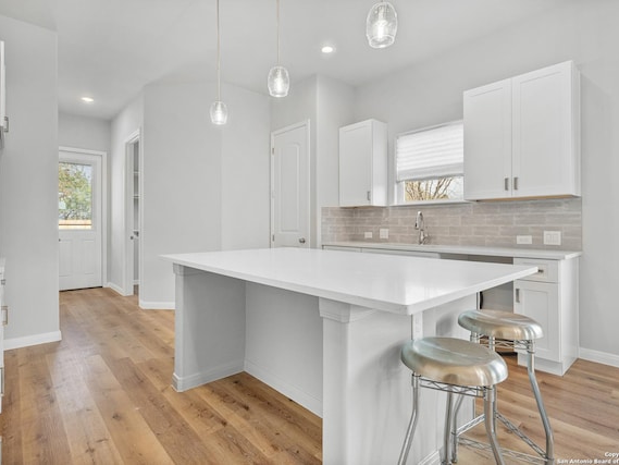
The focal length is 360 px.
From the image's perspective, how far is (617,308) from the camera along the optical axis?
2.75 meters

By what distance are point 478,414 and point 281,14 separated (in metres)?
3.25

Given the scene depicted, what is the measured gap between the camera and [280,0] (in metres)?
2.84

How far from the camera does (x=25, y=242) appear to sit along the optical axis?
318 cm

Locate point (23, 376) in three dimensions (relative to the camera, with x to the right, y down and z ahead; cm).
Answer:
(-204, 102, 254)

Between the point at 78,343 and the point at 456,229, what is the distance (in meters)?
3.73

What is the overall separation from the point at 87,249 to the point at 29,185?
301cm

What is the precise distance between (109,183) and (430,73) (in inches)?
203

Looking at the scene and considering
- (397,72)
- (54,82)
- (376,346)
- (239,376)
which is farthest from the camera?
(397,72)

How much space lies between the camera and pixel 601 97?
279 cm

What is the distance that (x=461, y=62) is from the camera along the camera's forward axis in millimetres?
3593

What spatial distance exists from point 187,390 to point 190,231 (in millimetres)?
2560

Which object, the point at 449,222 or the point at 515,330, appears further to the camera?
the point at 449,222

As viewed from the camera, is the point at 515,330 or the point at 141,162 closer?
the point at 515,330

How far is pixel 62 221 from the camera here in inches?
224

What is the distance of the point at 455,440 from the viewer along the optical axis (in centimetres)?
167

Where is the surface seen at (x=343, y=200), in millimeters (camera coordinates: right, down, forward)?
(402, -378, 4349)

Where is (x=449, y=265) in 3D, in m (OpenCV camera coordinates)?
(0.73, 0.17, 1.91)

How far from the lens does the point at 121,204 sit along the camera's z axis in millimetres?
5467

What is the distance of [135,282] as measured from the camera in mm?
6327

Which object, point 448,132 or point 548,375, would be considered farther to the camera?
point 448,132

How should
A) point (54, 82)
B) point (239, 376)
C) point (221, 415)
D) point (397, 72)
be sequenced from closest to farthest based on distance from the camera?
1. point (221, 415)
2. point (239, 376)
3. point (54, 82)
4. point (397, 72)

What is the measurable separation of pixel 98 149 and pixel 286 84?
195 inches
